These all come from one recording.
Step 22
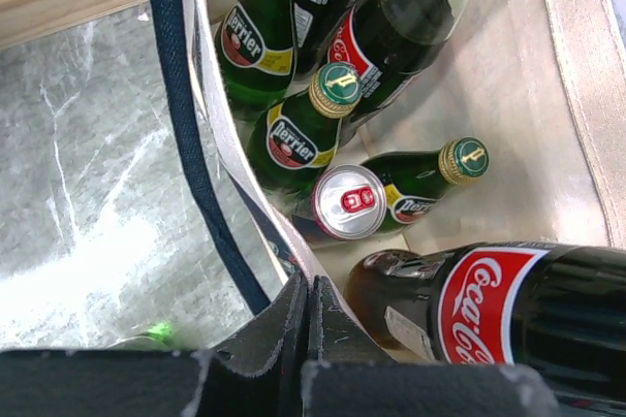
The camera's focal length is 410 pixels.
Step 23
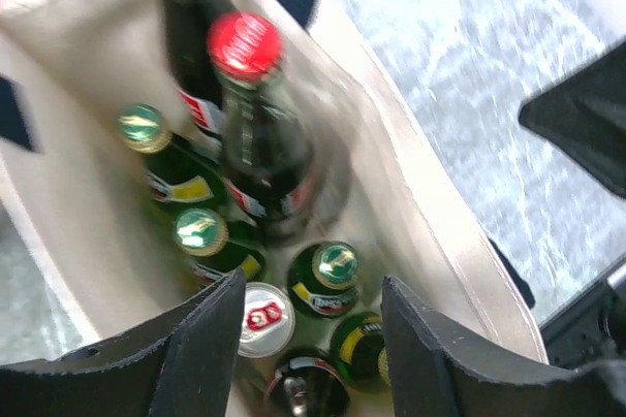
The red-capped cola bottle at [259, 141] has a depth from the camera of 8 inches.
